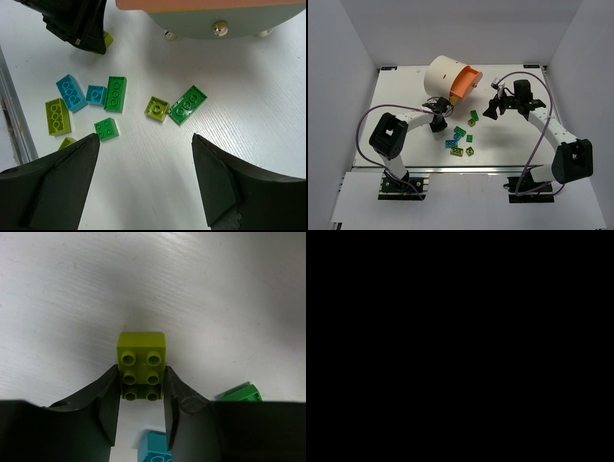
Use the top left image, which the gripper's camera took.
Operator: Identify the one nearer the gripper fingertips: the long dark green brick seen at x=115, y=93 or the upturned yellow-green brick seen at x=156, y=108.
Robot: The upturned yellow-green brick
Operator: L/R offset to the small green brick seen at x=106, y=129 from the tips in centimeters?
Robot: Left by 7.4 cm
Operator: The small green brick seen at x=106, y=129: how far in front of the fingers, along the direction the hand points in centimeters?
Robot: 10.4 cm
